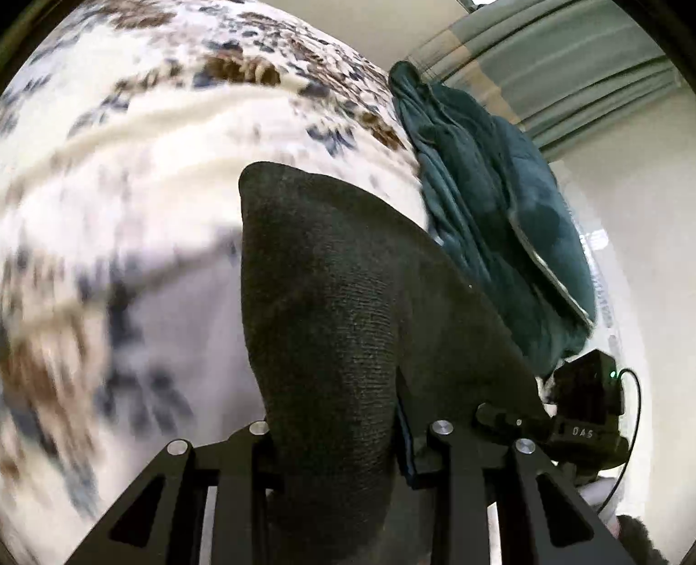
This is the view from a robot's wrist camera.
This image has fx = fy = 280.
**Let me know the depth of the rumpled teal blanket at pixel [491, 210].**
472 mm

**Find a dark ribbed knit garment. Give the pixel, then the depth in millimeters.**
[327, 320], 84 mm

